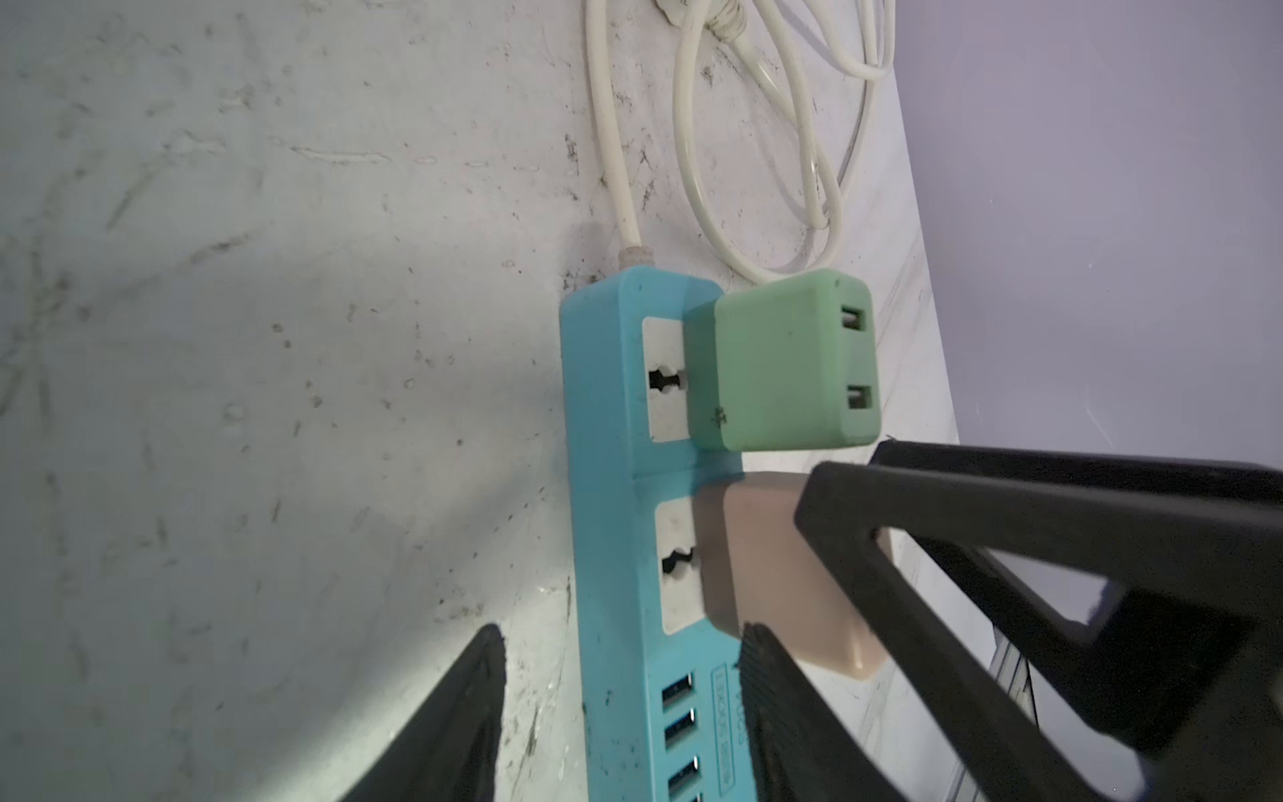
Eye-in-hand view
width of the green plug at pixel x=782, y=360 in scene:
5 centimetres
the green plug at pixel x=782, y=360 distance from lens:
11 centimetres
